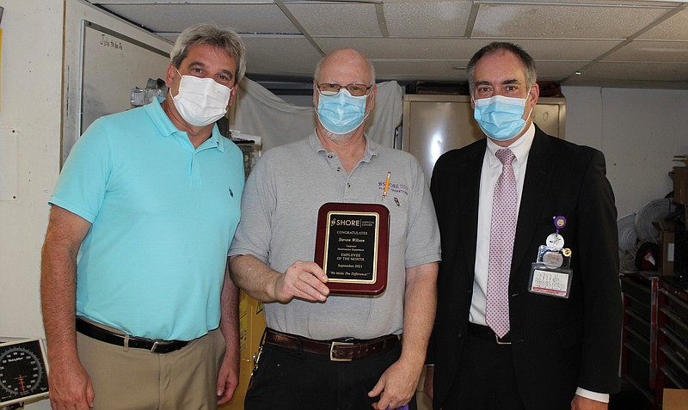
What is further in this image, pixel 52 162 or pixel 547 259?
pixel 52 162

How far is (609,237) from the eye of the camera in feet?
6.59

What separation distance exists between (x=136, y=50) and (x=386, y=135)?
8.30ft

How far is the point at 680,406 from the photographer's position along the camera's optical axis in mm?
2760

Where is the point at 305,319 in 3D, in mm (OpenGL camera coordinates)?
(-133, -398, -1981)

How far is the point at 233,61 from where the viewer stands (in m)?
2.21

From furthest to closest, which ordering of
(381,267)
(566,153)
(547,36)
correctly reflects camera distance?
1. (547,36)
2. (566,153)
3. (381,267)

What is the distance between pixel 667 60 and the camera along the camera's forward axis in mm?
4098

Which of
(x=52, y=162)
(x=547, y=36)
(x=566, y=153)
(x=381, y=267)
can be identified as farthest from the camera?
(x=547, y=36)

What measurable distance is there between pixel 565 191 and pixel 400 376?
908mm

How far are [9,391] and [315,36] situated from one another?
258 centimetres

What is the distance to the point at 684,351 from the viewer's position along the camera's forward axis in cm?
401

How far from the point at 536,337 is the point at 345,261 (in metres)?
0.79

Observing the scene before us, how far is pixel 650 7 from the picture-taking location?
278 cm

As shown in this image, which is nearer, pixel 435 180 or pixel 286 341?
pixel 286 341

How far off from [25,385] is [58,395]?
223 mm

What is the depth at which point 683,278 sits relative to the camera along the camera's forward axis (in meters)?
4.42

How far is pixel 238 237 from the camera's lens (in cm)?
210

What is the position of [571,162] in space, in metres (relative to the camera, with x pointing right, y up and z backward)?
(0.85, 0.16, -2.14)

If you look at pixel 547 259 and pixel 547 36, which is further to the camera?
pixel 547 36

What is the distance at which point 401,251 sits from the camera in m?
2.05

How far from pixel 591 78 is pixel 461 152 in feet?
10.5

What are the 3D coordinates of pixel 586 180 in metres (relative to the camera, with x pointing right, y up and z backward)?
(0.88, 0.09, -2.08)
